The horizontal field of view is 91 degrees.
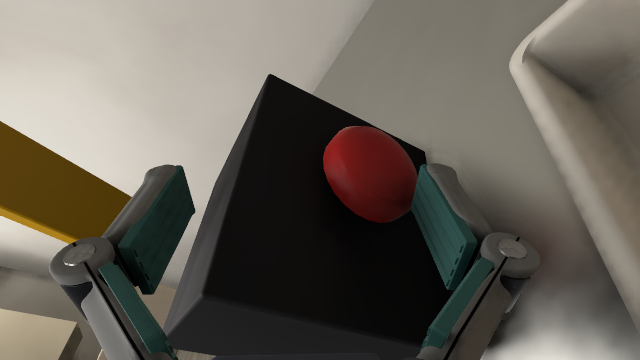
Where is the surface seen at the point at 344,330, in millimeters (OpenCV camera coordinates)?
(11, 65, 135)

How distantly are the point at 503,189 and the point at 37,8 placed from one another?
841mm

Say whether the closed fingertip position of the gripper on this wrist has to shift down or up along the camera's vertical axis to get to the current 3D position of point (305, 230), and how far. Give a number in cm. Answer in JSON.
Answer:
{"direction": "down", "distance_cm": 2.1}

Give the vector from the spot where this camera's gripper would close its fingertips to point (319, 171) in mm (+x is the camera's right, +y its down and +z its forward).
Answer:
(7, -8, 39)

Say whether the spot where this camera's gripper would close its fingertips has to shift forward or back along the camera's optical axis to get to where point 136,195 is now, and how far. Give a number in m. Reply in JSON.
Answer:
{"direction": "back", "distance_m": 0.025}

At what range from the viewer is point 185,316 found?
0.139m

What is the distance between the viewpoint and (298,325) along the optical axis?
0.134 m

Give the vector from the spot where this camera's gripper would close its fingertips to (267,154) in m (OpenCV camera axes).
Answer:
(-0.020, -0.016, 0.027)

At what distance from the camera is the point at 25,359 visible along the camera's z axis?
133.0cm

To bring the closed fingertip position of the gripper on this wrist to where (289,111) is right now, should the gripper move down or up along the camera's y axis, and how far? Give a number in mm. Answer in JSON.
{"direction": "up", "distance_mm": 44}

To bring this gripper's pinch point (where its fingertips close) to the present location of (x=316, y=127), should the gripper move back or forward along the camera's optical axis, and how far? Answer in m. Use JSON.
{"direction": "forward", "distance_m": 0.057}

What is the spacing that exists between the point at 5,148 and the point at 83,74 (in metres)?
0.679

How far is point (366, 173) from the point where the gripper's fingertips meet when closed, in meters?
0.028

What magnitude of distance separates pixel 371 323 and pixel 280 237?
0.056 metres

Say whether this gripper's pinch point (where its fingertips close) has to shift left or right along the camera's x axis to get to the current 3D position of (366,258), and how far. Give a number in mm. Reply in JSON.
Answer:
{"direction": "right", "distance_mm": 31}

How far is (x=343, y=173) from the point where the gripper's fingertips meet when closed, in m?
0.019

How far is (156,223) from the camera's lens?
0.347 feet

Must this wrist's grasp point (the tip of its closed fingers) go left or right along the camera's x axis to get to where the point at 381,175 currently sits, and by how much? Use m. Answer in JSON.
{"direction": "right", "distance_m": 0.035}

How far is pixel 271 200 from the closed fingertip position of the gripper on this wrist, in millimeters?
22

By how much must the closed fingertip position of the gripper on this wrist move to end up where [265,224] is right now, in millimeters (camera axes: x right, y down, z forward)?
(-17, 17, 5)
